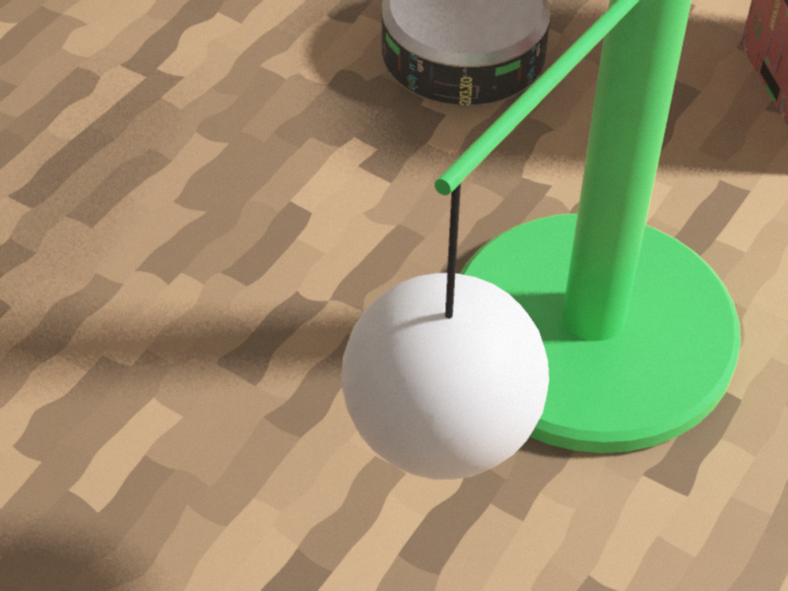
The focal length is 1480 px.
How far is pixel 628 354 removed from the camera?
628 millimetres

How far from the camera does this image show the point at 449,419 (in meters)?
0.45

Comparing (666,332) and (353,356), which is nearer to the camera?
(353,356)

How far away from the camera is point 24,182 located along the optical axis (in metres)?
0.71

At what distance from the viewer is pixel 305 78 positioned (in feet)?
2.48

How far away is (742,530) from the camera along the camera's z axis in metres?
0.59

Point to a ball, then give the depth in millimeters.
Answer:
[444, 376], 445 millimeters

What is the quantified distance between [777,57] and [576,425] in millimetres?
243

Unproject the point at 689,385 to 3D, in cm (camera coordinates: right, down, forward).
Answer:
(12.3, 3.8, 61.7)

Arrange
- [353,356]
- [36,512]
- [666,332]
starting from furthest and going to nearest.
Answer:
[666,332]
[36,512]
[353,356]

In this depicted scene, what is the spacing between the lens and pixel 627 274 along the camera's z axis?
1.976 ft

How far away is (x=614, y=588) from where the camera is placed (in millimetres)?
573

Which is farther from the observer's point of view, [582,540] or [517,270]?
[517,270]

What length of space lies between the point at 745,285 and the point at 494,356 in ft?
0.84

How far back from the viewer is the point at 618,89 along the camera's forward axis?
1.719 ft

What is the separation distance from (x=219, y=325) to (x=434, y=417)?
0.23m

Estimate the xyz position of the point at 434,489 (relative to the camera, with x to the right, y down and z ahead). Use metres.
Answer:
(0.017, 0.079, 0.601)

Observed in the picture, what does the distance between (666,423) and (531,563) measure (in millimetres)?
83
